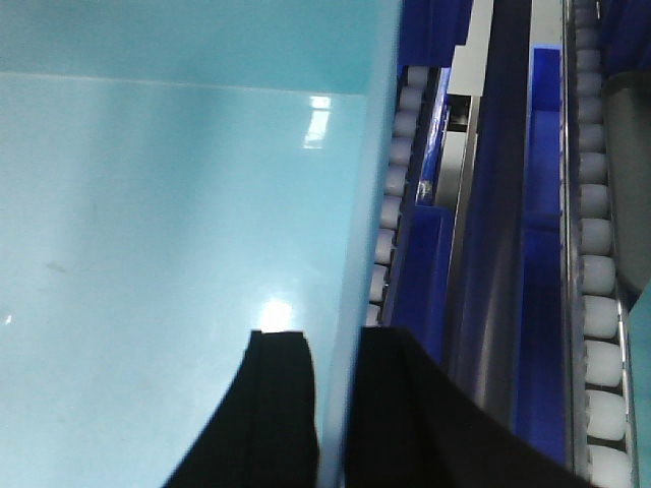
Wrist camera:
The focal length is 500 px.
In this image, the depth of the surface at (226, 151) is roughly 214 mm.
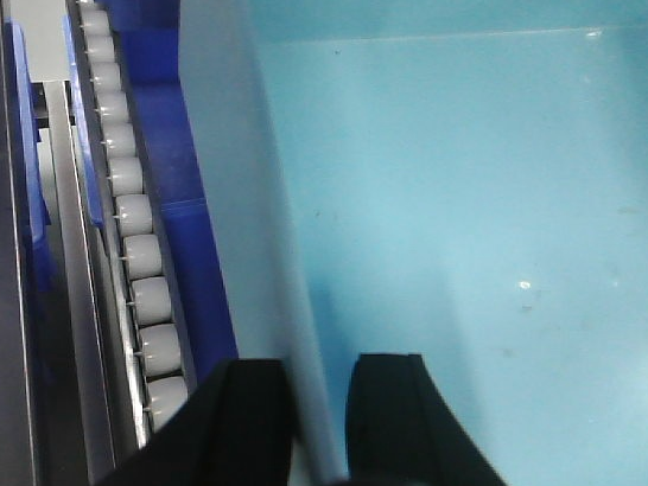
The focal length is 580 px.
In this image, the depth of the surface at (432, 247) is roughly 221 mm.
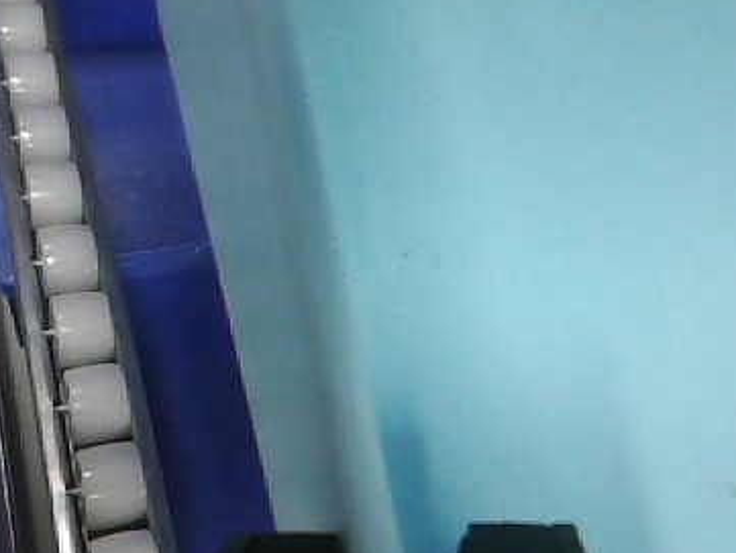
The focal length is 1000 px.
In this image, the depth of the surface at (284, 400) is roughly 138 mm.
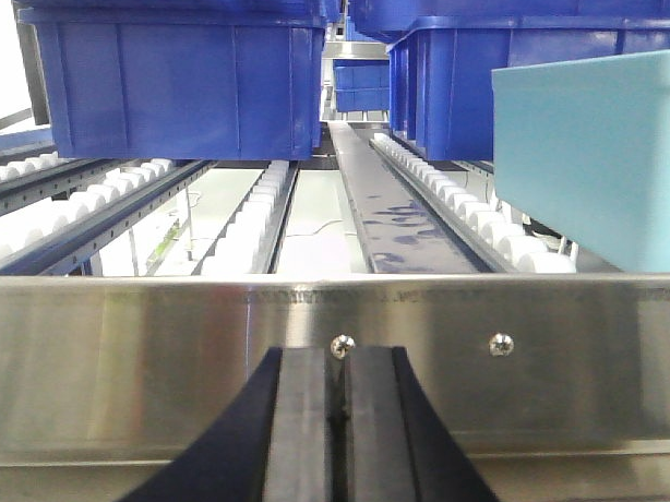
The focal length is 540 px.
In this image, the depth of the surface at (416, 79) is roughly 768 mm.
